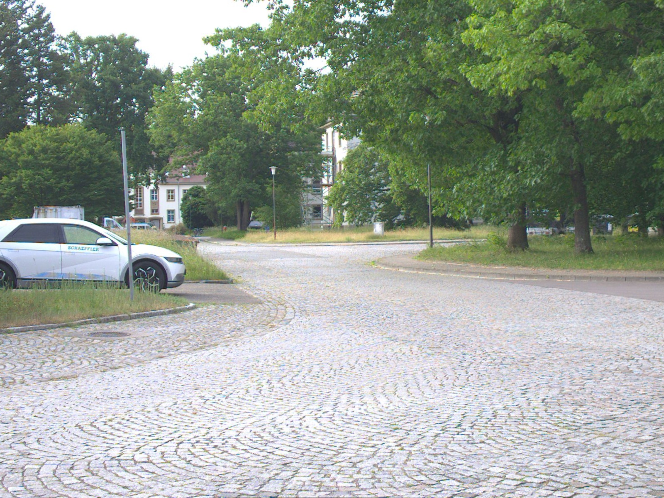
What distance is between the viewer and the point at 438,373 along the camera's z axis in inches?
544

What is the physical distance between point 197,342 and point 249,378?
5928 mm

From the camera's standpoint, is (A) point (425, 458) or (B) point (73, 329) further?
(B) point (73, 329)

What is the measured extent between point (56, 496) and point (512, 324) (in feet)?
43.4

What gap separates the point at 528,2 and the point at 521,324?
14906 millimetres

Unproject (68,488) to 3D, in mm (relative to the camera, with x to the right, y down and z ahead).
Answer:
(-1509, 1365, 8143)

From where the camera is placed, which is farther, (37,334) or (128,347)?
(37,334)

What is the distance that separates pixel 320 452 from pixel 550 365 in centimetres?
563

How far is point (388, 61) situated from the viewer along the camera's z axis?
135 feet

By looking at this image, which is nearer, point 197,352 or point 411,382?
point 411,382

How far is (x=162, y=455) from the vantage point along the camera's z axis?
29.8 ft

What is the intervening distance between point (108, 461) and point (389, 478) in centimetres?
182

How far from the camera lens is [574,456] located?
360 inches

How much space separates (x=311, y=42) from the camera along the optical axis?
139ft

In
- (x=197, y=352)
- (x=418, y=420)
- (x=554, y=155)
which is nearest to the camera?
(x=418, y=420)

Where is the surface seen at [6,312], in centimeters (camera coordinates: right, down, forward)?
(-487, 95, 2123)

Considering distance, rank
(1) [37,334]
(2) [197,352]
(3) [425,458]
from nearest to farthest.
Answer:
(3) [425,458] → (2) [197,352] → (1) [37,334]

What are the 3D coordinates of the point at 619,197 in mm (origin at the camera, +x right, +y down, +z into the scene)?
(9539, -1704, 47245)

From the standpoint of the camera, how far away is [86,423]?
10.8m

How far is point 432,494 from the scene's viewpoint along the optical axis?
8.02 meters

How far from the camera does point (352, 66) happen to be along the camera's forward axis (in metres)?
43.1

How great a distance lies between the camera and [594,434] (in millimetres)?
9942

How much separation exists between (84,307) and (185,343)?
3.58 metres
